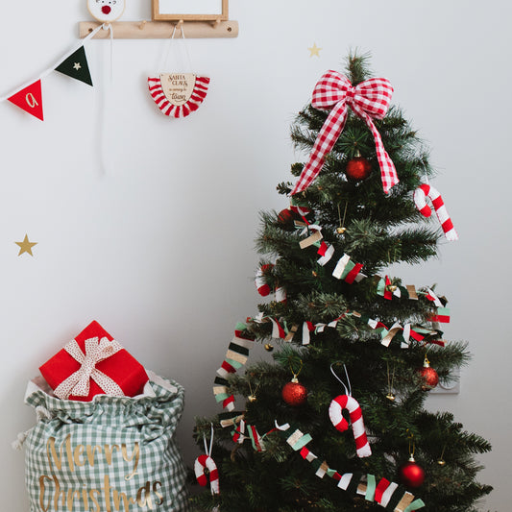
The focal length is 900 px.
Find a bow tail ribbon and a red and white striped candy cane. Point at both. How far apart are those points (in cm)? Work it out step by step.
Bow tail ribbon: pixel (322, 146), depth ≈ 206.0 cm
Red and white striped candy cane: pixel (208, 466), depth ≈ 218.0 cm
Gap in the image plane ≈ 80.5 cm
Depth gap = 218.0 - 206.0 = 12.0 cm
Distance = √(gap in the image plane² + depth gap²) = √(80.5² + 12.0²) = 81.4 cm
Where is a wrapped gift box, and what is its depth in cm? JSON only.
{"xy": [107, 366], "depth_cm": 232.7}
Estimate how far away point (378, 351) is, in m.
2.05
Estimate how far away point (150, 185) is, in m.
2.45
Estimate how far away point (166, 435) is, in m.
2.27
